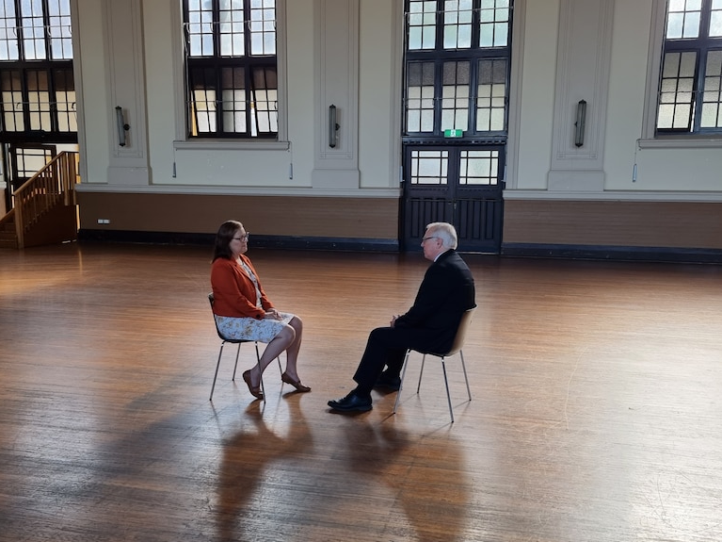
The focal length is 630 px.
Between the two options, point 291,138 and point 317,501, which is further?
point 291,138

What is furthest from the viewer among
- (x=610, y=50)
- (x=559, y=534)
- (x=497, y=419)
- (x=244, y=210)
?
(x=244, y=210)

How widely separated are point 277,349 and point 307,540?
62.5 inches

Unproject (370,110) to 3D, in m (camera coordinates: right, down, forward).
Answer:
(0.17, -2.92, 11.44)

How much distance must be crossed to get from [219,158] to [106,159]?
2463 millimetres

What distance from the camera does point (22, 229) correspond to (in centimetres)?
1138

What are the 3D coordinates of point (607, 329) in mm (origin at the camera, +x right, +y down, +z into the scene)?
(2334, 552, 5942)

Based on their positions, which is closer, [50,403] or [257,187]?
[50,403]

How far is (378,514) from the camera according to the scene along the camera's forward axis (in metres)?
2.69

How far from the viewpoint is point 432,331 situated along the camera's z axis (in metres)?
3.65

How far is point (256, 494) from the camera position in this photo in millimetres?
2864

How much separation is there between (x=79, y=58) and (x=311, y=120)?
16.3 feet

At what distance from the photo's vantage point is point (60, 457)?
323cm

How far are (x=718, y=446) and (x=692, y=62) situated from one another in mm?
8959

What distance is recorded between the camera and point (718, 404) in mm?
4047

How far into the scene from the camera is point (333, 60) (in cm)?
1138

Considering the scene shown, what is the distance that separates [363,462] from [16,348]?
3.51 metres

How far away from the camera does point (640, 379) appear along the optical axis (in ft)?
14.8

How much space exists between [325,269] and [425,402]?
557 cm

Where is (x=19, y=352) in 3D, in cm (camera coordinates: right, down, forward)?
(-278, 66, 507)

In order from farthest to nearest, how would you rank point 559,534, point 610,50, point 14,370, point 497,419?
1. point 610,50
2. point 14,370
3. point 497,419
4. point 559,534

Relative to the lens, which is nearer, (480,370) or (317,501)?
(317,501)

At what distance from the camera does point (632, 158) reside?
10586mm
